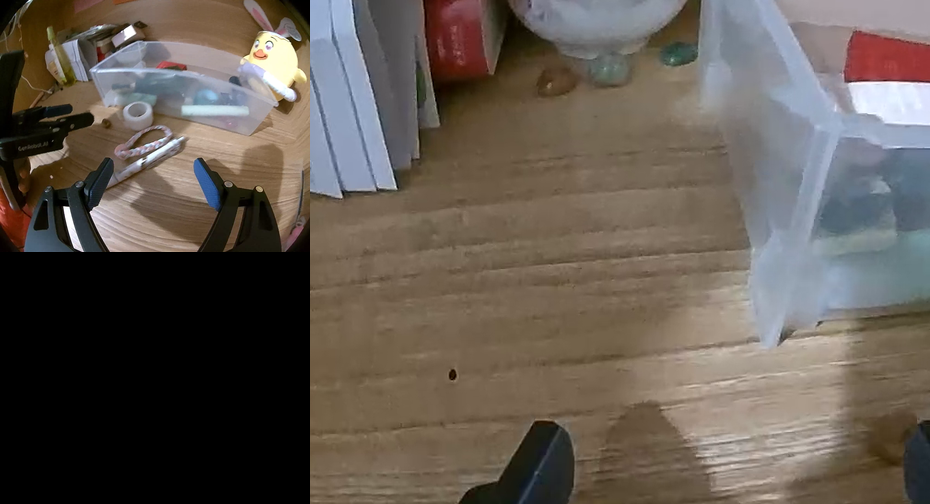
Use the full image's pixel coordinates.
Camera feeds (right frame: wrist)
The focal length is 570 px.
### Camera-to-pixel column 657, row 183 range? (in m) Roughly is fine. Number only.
0.21

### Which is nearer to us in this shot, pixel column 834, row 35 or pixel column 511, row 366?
pixel column 511, row 366

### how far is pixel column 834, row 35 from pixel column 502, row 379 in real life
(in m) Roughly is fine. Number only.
0.22

